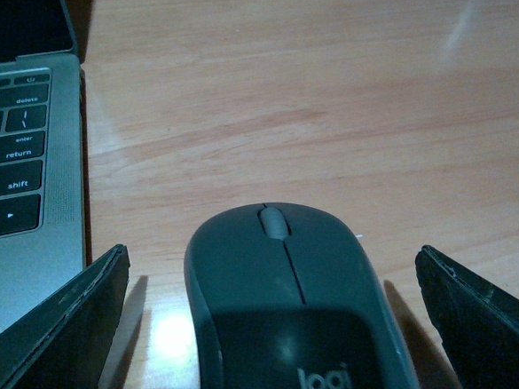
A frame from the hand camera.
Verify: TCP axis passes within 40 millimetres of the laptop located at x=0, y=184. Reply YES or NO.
NO

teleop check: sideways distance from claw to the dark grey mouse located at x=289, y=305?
right: 4 millimetres

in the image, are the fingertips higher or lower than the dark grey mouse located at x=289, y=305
higher

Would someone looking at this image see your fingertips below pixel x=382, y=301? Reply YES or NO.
NO

